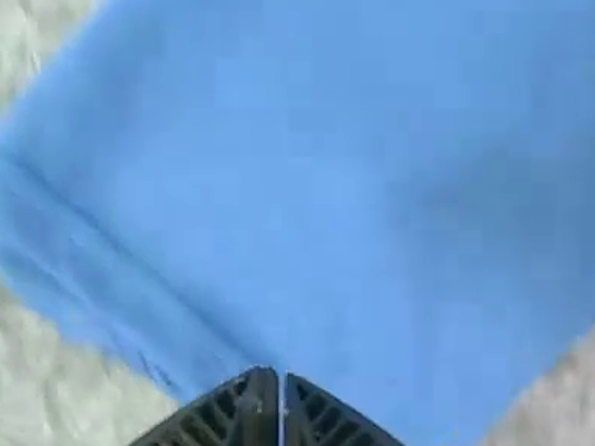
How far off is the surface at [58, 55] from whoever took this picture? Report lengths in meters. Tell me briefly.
The depth of the surface at [58, 55] is 0.208 m.
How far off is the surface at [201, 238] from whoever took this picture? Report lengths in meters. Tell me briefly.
The depth of the surface at [201, 238] is 0.209 m.
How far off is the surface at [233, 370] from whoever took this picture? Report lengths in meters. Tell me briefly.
The depth of the surface at [233, 370] is 0.210 m.
